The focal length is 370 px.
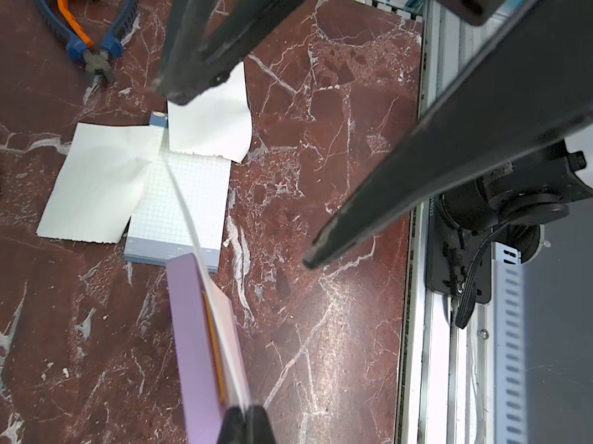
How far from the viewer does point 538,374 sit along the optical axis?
1.436 feet

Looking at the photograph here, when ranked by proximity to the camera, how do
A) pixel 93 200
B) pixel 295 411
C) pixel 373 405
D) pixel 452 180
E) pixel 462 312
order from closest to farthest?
1. pixel 452 180
2. pixel 93 200
3. pixel 295 411
4. pixel 373 405
5. pixel 462 312

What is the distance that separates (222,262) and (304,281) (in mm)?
87

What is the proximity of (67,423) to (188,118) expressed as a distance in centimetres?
28.9

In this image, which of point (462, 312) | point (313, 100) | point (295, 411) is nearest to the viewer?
point (295, 411)

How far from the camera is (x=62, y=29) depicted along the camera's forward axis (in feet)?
1.195

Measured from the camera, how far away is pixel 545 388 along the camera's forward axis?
0.436m

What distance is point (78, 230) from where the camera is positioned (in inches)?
12.54

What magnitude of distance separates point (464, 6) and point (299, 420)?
0.339 m

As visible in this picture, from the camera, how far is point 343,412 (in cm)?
37.0

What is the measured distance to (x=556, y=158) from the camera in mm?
324

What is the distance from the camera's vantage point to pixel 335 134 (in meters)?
0.452

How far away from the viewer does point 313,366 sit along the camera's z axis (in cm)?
37.3

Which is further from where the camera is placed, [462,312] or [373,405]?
[462,312]

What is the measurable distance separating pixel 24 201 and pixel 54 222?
4.8 cm

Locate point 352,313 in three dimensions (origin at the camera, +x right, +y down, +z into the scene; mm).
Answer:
(55, 88, 399)

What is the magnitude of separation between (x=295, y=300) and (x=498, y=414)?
231 millimetres

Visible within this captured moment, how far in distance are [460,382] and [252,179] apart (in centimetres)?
29.0

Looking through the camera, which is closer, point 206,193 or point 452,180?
point 452,180

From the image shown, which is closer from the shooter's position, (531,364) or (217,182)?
(217,182)

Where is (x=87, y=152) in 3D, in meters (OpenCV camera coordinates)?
(-0.215, -0.067, 0.352)

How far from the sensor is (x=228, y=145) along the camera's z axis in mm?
384

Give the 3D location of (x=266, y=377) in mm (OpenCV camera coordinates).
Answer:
(-32, 138, 357)
